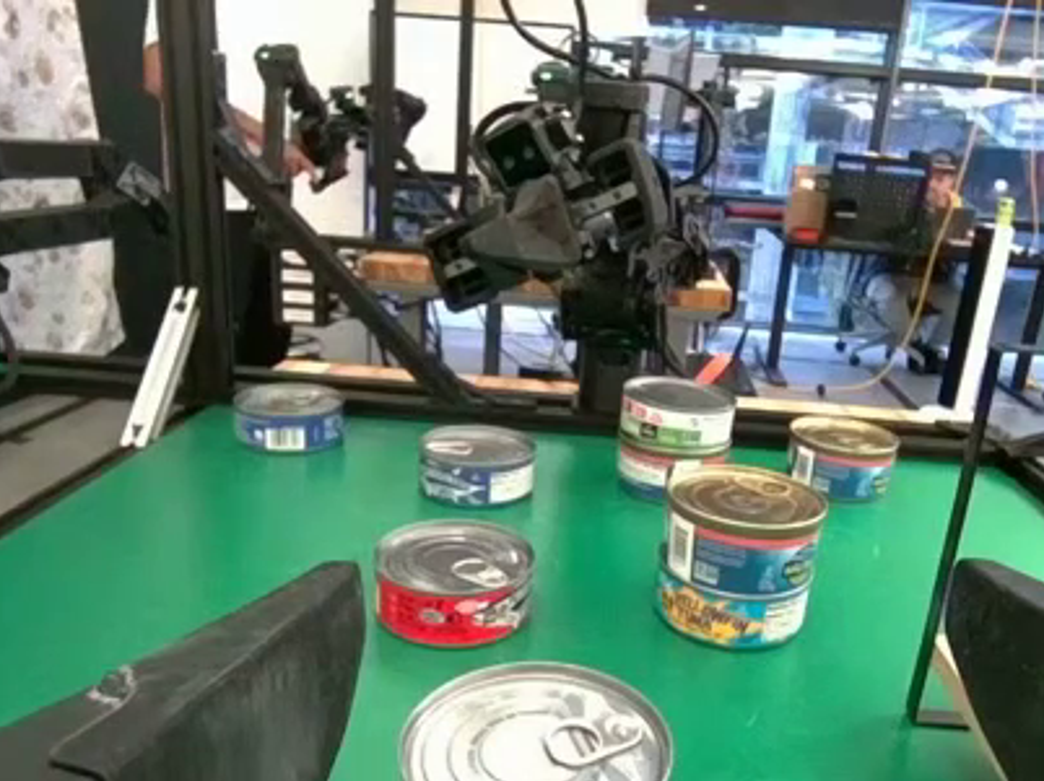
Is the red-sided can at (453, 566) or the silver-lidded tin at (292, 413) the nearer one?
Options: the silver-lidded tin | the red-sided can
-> the red-sided can
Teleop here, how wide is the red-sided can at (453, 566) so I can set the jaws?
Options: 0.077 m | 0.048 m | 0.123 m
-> 0.077 m
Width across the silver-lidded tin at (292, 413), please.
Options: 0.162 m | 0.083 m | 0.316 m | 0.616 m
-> 0.083 m
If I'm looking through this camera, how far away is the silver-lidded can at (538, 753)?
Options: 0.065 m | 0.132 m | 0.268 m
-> 0.268 m
